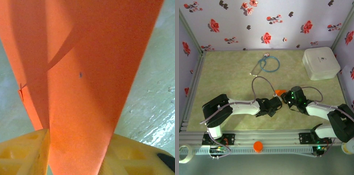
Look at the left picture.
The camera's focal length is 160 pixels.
**how far is the folded paper at pixel x=81, y=61 off the gripper centerline, left or right? Tell me briefly.**
6 millimetres right.

**The folded paper at pixel x=81, y=61 is how far from the camera? Tell me briefly.**
Looks like 96 millimetres.

